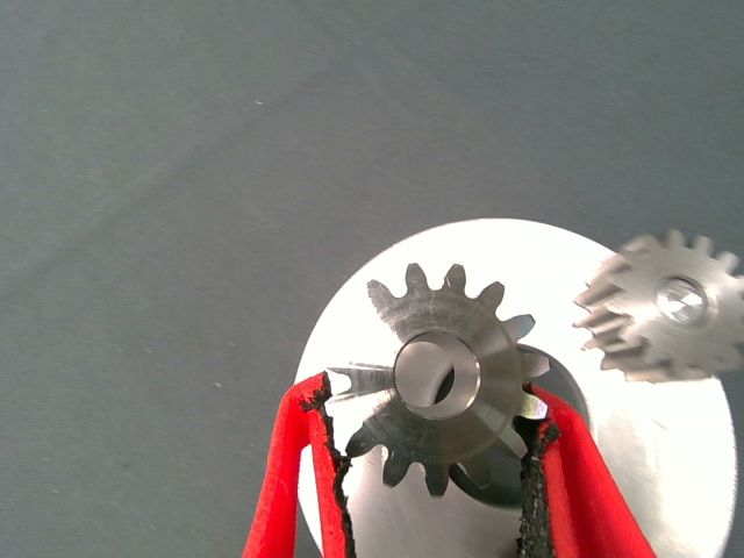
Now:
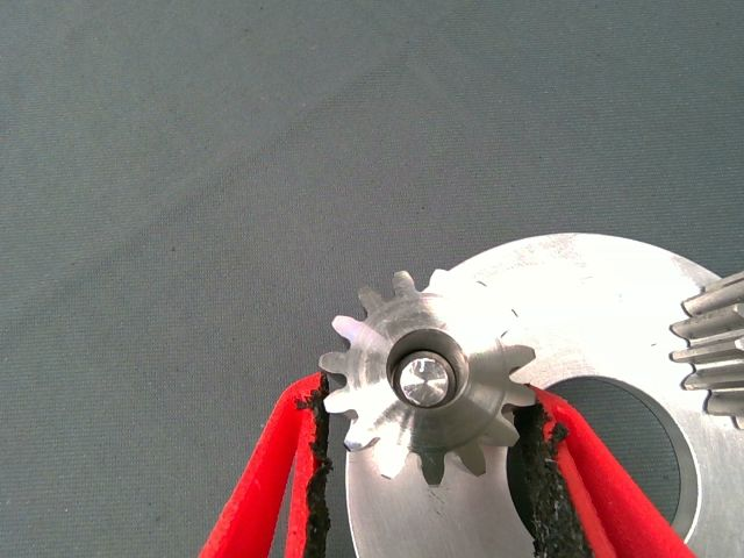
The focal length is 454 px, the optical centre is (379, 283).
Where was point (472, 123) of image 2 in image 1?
[409, 119]
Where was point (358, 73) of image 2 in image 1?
[308, 74]
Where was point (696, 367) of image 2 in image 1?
[589, 329]
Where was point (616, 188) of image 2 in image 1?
[534, 177]
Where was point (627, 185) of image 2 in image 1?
[544, 173]
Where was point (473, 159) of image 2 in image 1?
[409, 151]
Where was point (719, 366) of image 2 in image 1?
[602, 326]
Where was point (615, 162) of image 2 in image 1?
[534, 153]
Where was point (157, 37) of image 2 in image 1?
[126, 41]
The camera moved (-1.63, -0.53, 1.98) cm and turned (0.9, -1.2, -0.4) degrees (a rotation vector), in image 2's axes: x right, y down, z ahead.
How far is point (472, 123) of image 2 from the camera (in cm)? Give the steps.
Match in image 1: (409, 119)
Lens distortion: small
With the camera's turn undone = (409, 119) rotated by (-0.9, 1.2, 0.4) degrees = (419, 127)
Disparity in x = 419 − 472 = -53 px
Pixels from centre = 419 − 379 = 40 px
Depth = (focal length × move right − pixels from centre × move ahead) ÷ disparity = (454 × (-1.63) − 40 × 1.98) ÷ (-53) = (-740.02 − 79.2) ÷ (-53) = -819.22 ÷ (-53) = 15.5 cm
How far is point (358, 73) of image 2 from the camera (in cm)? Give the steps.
Match in image 1: (308, 74)
Lens distortion: small
With the camera's turn undone = (308, 74) rotated by (-0.9, 1.2, 0.4) degrees = (320, 83)
Disparity in x = 320 − 358 = -38 px
Pixels from centre = 320 − 379 = -59 px
Depth = (focal length × move right − pixels from centre × move ahead) ÷ disparity = (454 × (-1.63) − (-59) × 1.98) ÷ (-38) = (-740.02 − (-116.82)) ÷ (-38) = -623.2 ÷ (-38) = 16.4 cm
